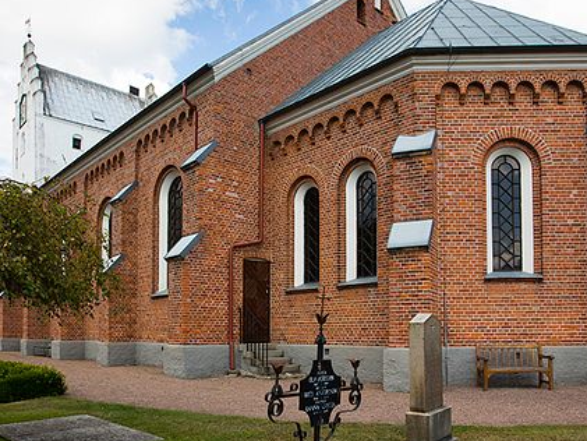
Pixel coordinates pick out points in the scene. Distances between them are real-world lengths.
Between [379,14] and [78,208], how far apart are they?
17147 millimetres

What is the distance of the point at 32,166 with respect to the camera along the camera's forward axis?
119ft

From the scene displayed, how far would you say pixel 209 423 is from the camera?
29.7 feet

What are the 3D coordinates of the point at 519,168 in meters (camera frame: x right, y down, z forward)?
(4.69, -1.09, 13.32)

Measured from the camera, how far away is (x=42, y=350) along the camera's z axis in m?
24.1

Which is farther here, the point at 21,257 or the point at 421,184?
the point at 421,184

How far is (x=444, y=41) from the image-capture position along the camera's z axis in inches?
540

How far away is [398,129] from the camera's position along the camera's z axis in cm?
1371

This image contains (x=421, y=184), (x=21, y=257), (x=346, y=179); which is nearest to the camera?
(x=21, y=257)

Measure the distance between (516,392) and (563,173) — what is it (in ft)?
14.7

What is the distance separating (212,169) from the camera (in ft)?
52.9

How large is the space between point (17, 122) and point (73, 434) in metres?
35.3

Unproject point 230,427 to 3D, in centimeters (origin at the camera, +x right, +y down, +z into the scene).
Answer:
(-85, 279, 871)

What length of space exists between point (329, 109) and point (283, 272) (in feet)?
13.8

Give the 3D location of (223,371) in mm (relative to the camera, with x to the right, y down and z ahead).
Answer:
(-1719, 3728, 15902)

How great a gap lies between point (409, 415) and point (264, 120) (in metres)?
11.5

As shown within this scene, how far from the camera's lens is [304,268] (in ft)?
52.4

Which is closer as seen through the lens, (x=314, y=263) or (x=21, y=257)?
(x=21, y=257)

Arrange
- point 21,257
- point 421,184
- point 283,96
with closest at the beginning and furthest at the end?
point 21,257 → point 421,184 → point 283,96

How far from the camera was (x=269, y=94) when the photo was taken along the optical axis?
58.0 feet

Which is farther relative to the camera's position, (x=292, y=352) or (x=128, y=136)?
(x=128, y=136)

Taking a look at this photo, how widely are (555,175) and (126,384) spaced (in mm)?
10198

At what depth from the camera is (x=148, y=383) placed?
47.8 ft
